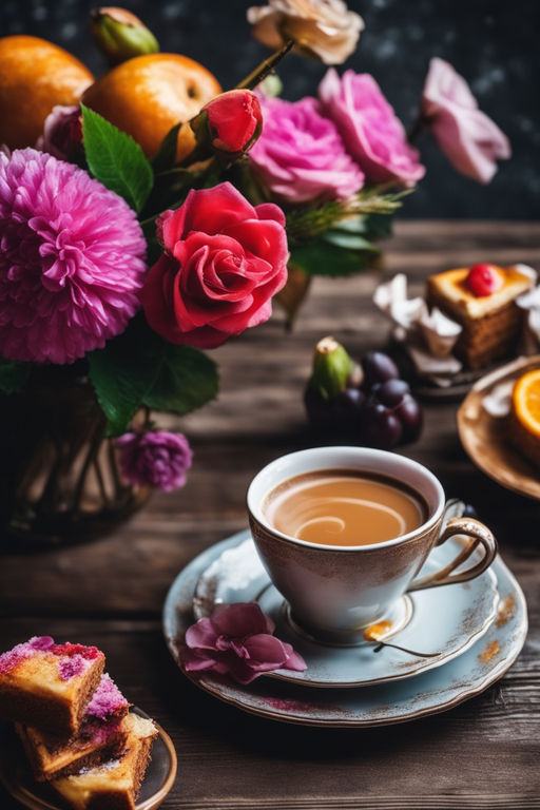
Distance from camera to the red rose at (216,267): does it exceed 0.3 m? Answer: Yes
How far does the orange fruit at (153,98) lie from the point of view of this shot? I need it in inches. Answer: Somewhere near 29.4 in.
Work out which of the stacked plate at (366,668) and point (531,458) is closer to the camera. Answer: The stacked plate at (366,668) is the nearer one.
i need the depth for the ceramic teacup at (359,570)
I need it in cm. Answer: Around 66.8 cm.
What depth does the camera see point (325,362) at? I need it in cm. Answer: The camera is 93.5 cm from point (325,362).
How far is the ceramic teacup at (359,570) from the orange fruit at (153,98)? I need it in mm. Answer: approx 275 mm
